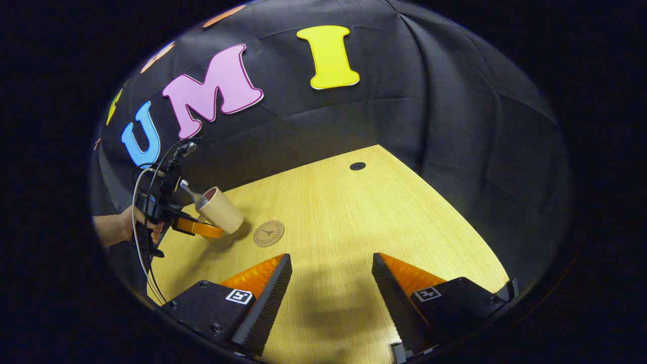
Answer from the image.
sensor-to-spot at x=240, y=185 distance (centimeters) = 64.2
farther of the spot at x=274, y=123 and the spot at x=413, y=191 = spot at x=274, y=123
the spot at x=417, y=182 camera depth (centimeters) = 36.8
